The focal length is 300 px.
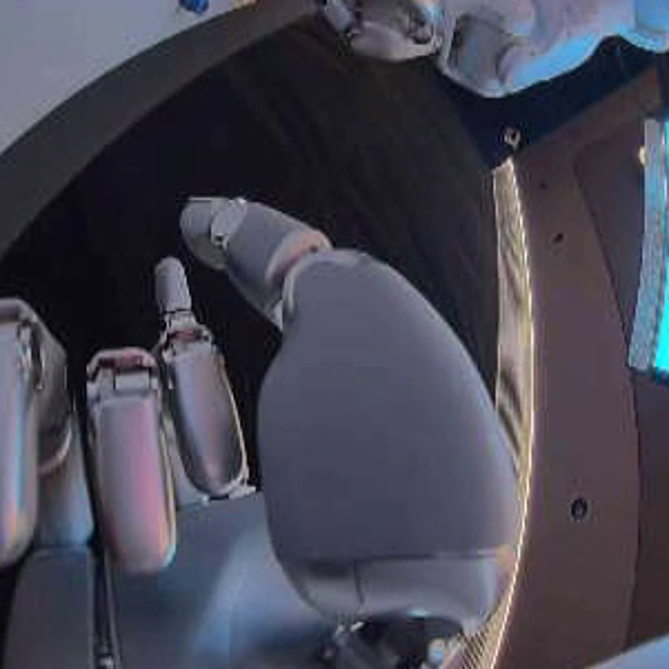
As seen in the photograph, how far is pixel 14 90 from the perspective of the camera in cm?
7.7

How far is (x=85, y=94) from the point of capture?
142mm

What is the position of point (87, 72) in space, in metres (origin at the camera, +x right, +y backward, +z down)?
(-0.164, -0.130, -0.153)

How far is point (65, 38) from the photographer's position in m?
0.092

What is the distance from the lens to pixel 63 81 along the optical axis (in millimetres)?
112

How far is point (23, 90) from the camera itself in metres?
0.084

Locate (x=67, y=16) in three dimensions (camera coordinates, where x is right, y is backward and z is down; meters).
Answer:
(-0.138, -0.083, -0.148)

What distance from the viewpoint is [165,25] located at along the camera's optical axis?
0.177 m

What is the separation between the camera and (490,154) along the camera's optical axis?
114.70 inches

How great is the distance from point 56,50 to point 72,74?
28 millimetres

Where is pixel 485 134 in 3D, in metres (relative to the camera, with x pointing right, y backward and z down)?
(1.682, -2.789, -1.623)

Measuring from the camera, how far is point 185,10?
0.186m

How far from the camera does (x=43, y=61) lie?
86 mm
